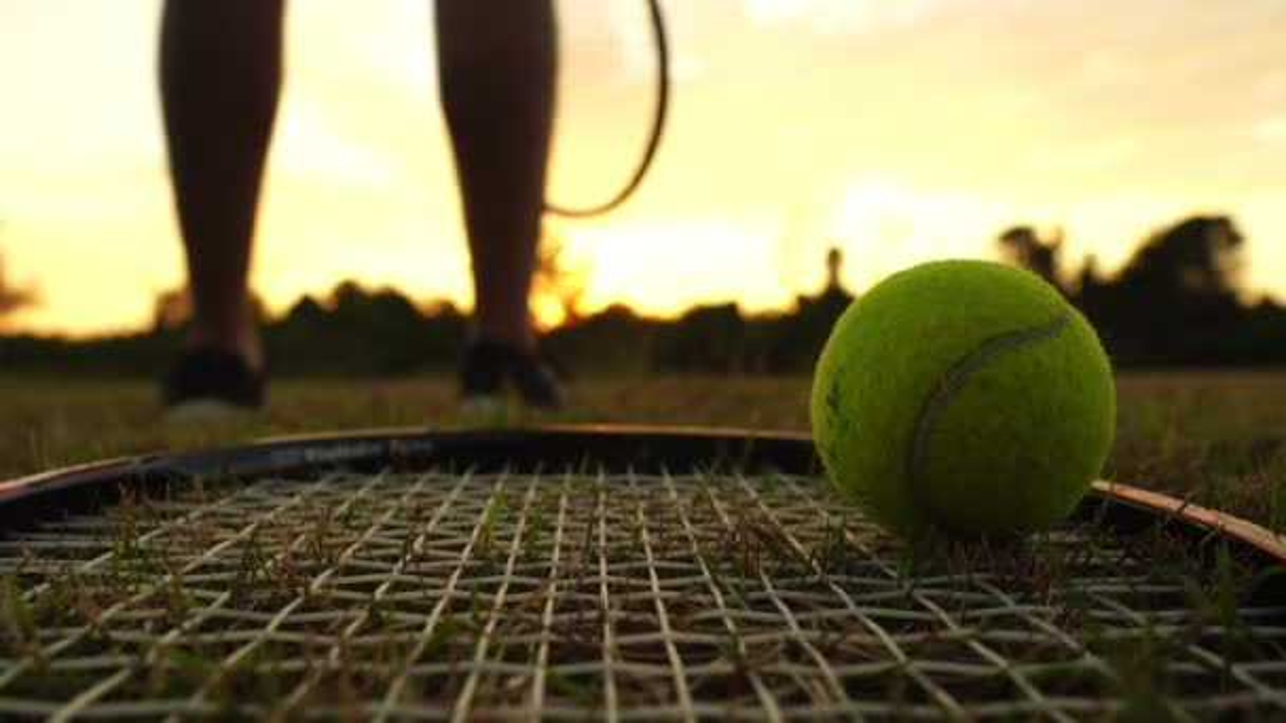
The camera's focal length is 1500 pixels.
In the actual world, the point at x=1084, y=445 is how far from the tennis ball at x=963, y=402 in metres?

about 0.030 m

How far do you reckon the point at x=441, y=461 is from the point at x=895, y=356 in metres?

about 0.174 m

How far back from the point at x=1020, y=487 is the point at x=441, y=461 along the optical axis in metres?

about 0.131 m

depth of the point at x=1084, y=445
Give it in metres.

about 0.332 m

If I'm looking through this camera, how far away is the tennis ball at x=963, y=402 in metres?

about 0.326 m

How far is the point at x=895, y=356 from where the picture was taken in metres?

about 0.334 m

